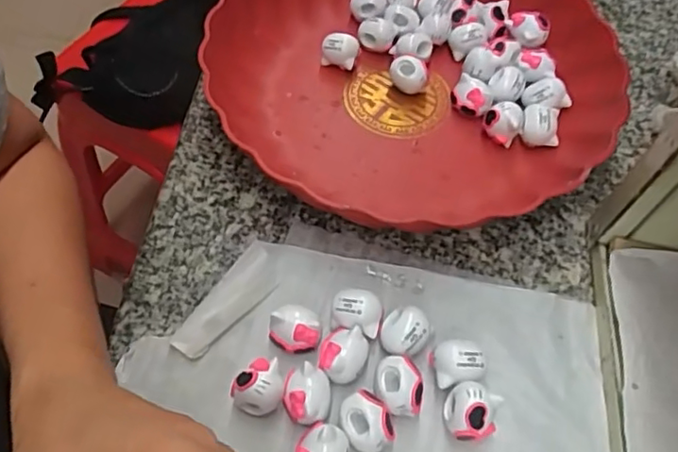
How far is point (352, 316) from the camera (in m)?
0.279
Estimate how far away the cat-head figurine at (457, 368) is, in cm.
27.2
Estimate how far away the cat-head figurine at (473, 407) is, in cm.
26.0
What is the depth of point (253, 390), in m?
0.257
